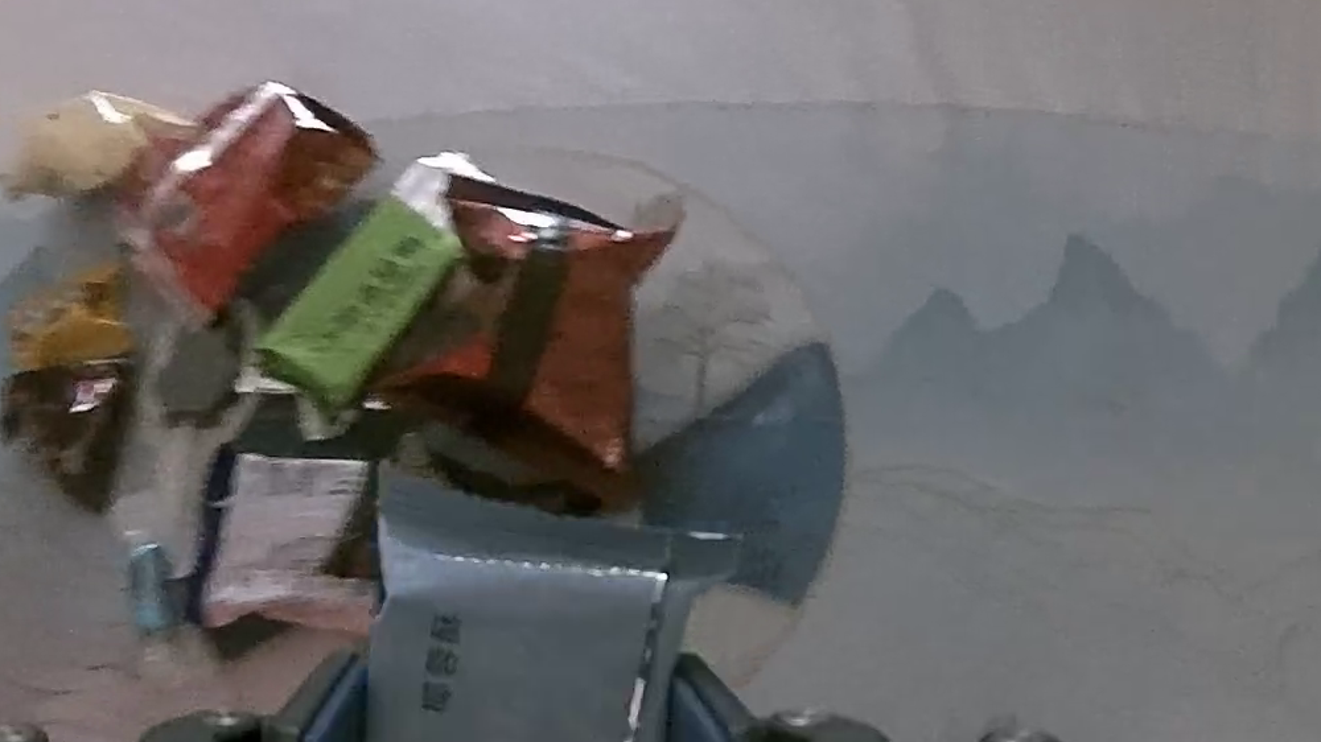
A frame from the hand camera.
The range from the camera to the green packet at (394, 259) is 35.6 centimeters.
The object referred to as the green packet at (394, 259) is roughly 8.1 centimeters long.
